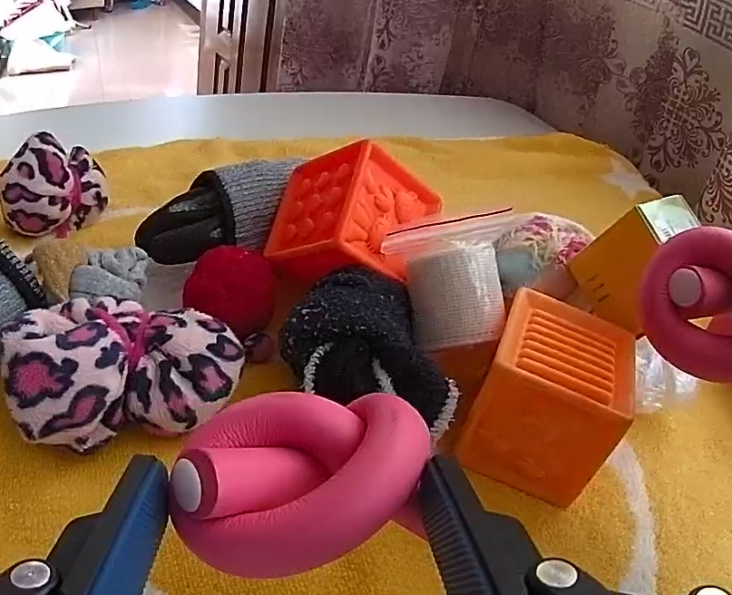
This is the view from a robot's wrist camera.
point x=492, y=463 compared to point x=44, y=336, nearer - Point x=44, y=336.
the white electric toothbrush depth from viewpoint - Not in this picture.
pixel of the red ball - x=231, y=277
